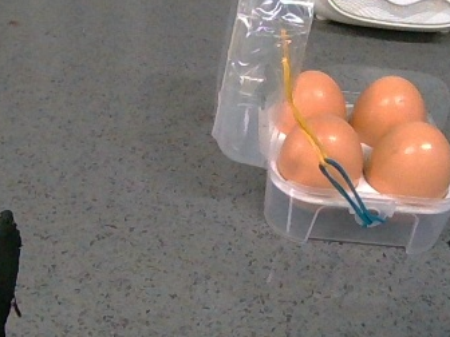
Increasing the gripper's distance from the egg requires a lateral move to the left.
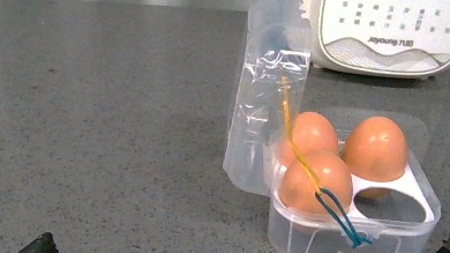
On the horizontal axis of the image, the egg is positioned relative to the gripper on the right.
